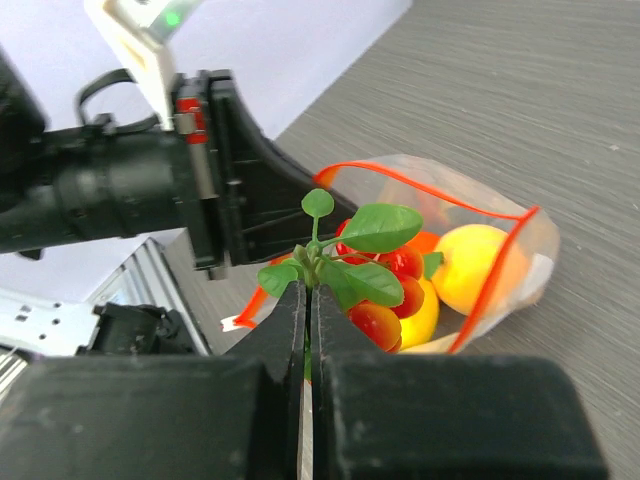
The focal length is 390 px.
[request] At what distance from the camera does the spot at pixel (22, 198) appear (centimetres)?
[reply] 18.5 cm
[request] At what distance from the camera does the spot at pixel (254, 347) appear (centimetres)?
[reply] 8.5 cm
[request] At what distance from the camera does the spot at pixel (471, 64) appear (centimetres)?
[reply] 57.0 cm
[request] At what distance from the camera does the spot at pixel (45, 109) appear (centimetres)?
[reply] 55.3 cm
